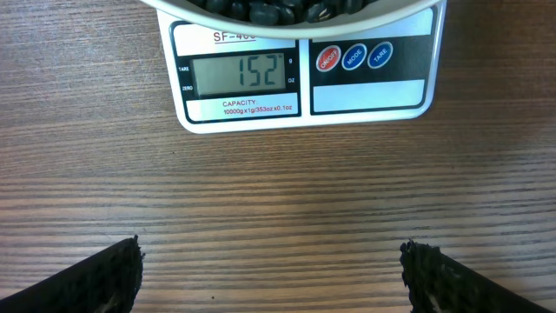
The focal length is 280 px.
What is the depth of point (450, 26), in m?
0.17
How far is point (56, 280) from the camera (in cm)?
6.4
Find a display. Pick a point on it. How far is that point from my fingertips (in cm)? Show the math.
Where the fingertips would meet: pixel (275, 257), depth ≈ 9.5 cm
Display: pixel (244, 73), depth ≈ 15.8 cm
Forward = object depth − fingertip depth = 15.8 − 9.5 = 6.3 cm
Right of the fingertips ≈ -1.8 cm
Down from the fingertips ≈ -8.1 cm
Total distance = √(forward² + right² + down²) = √(6.3² + (-1.8)² + (-8.1)²) = 10.4 cm
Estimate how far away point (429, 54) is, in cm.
15.7
